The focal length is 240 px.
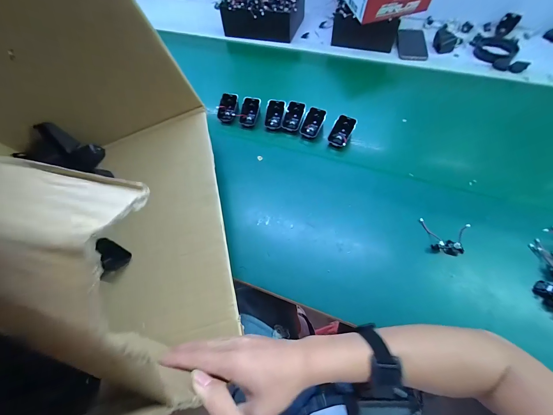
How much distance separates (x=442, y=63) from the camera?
0.685m

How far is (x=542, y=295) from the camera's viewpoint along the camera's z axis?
1.213 ft

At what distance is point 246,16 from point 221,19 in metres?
0.080

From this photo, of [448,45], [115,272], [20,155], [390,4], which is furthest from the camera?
[448,45]

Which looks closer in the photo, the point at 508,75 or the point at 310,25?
the point at 508,75

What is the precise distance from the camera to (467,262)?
41.9 centimetres

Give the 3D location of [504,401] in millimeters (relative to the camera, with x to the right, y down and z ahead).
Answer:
(232, 197, 247)

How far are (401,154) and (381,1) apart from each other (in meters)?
0.586

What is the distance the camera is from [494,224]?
0.434 meters

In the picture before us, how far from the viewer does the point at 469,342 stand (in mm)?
289

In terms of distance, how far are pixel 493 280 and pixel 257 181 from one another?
51.3 centimetres

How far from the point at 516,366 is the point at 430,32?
912 millimetres

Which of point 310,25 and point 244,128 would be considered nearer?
point 244,128

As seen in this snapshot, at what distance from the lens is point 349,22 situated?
67.5cm

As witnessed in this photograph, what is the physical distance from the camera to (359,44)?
2.357ft

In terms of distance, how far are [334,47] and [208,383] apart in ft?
2.943

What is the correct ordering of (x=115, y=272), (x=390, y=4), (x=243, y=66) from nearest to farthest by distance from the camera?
(x=115, y=272) → (x=390, y=4) → (x=243, y=66)

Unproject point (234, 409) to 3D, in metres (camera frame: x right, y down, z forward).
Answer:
(-0.038, 0.177, 0.212)

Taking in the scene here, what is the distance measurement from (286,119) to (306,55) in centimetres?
44.5

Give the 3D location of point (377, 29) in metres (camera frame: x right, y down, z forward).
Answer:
(0.284, -0.500, 0.682)

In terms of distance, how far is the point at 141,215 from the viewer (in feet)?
1.618

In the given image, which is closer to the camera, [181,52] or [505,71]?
[505,71]

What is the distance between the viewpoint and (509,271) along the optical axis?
398 mm
